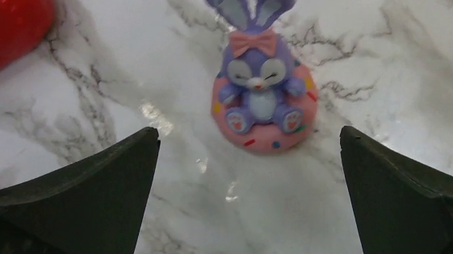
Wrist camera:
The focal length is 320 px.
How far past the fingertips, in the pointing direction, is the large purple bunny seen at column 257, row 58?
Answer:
2.8 centimetres.
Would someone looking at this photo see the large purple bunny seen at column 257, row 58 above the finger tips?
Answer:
Yes.
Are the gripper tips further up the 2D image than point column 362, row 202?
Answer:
Yes.
